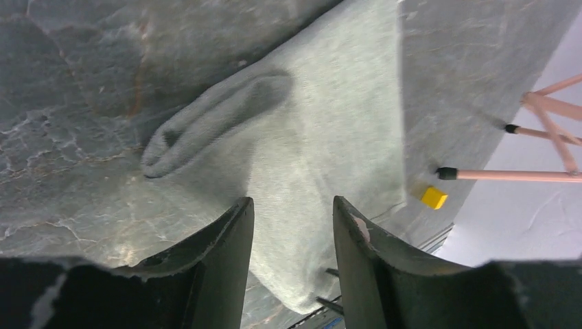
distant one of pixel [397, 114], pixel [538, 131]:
pixel [538, 131]
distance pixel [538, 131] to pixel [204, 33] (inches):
27
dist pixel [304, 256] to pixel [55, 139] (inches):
8
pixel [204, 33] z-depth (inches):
5
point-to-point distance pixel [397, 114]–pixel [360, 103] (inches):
2
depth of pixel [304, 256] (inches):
10
